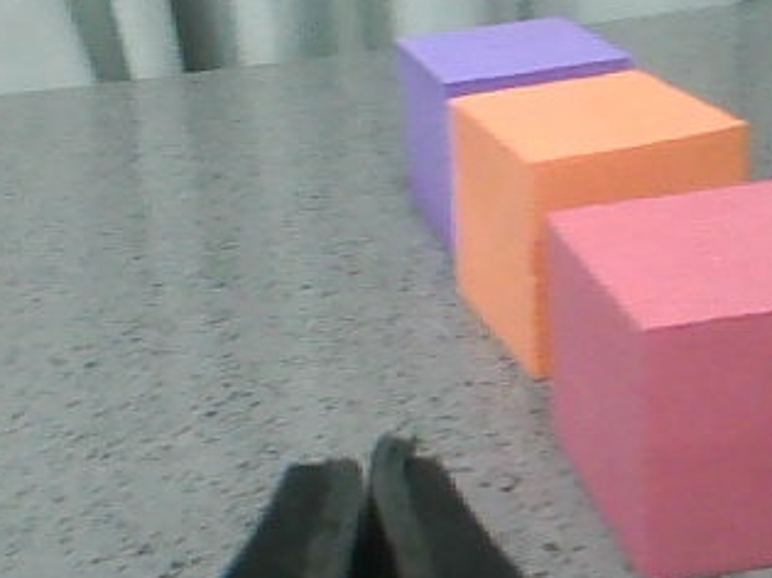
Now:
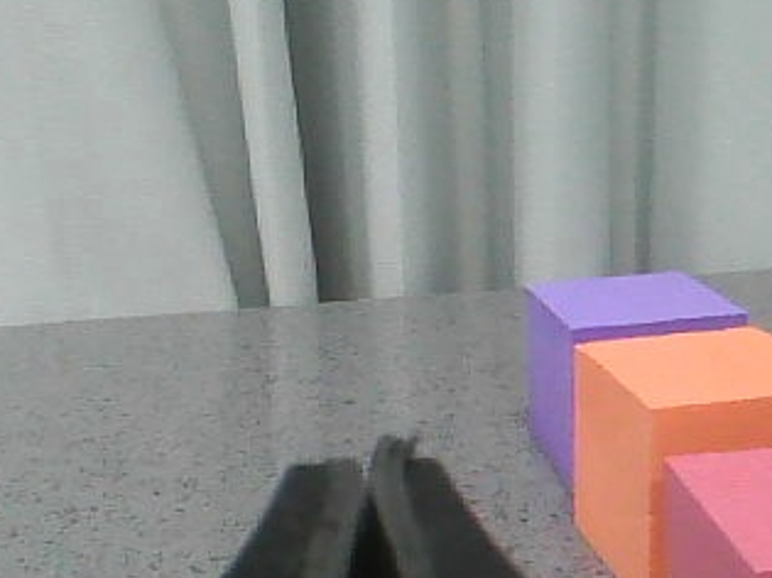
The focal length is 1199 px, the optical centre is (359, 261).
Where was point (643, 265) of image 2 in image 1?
[521, 13]
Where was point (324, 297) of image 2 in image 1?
[188, 67]
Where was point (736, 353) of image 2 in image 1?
[619, 100]
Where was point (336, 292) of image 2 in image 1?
[200, 61]
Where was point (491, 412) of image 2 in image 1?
[369, 179]
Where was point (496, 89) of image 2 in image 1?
out of view
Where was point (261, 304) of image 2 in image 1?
[119, 78]
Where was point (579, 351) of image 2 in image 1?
[455, 106]
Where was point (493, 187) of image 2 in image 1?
out of view
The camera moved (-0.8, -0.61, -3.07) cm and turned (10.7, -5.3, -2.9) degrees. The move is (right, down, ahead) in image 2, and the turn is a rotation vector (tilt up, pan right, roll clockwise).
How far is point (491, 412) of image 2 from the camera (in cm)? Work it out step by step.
Same point in image 1: (369, 179)
Lens distortion: small
With the camera's turn undone = (369, 179) rotated by (-10.7, 5.3, 2.9) degrees = (479, 407)
Parallax in x = 479 - 491 = -12 px
Pixels from centre = 479 - 359 = 120 px
Depth = (focal length × move right - pixels from centre × move ahead) / parallax = (1199 × (-0.8) - 120 × (-3.07)) / (-12) = (-959.2 - (-368.4)) / (-12) = -590.8 / (-12) = 49.2 cm
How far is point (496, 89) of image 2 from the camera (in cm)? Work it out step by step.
Same point in image 1: out of view, so can't triangulate
Depth ≈ 67.1 cm
